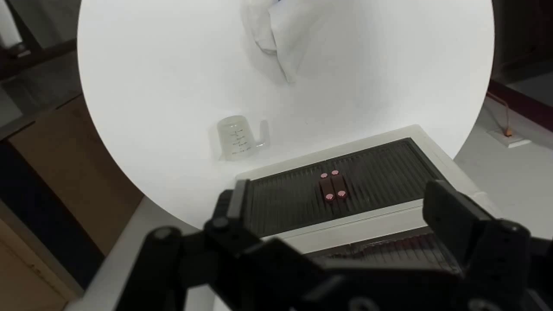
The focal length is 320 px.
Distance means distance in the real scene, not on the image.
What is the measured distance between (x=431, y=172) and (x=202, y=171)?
530 mm

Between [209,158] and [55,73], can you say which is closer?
[209,158]

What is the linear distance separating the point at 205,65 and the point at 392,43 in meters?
0.398

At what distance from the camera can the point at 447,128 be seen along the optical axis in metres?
0.747

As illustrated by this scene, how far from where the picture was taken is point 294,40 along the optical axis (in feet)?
1.901

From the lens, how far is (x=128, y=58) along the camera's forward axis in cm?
68.3

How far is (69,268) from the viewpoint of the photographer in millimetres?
1028

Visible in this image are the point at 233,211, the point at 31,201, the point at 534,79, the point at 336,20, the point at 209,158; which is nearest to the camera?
the point at 233,211

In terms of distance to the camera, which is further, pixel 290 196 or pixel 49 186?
pixel 49 186

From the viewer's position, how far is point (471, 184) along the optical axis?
0.535 metres

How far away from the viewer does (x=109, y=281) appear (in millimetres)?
1129

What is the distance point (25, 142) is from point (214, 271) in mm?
1187

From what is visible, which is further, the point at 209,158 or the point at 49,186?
the point at 49,186

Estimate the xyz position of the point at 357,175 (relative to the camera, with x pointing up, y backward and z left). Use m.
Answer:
(-0.041, -0.677, -0.173)

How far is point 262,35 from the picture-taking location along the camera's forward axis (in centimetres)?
61.3

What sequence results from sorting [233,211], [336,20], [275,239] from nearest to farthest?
[275,239] → [233,211] → [336,20]

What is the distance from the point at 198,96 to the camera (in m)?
0.721

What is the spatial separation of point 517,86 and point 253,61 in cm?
117.1

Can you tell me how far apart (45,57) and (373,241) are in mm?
1177

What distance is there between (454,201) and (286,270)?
8.8 centimetres

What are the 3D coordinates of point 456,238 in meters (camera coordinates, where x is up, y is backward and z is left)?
(-0.035, -0.133, -0.075)

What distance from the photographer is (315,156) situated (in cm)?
77.8

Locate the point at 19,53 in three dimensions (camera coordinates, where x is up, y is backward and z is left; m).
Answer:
(0.315, -0.978, 0.794)
